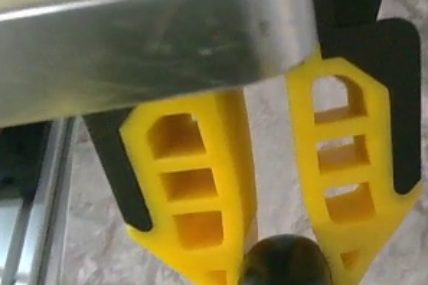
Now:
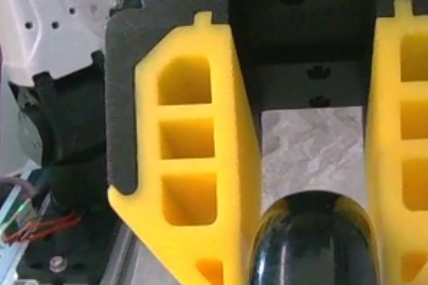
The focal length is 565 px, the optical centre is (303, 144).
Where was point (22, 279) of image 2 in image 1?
out of view
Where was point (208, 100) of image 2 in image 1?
moved
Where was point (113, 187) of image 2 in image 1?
moved
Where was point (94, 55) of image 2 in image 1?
out of view
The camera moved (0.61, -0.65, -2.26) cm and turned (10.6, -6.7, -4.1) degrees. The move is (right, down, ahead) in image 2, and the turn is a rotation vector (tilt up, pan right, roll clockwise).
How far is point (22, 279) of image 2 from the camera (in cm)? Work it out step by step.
Match in image 1: out of view, so can't triangulate
Depth ≈ 46.2 cm
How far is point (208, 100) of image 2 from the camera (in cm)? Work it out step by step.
Match in image 1: it moved, so can't triangulate
Depth ≈ 11.9 cm
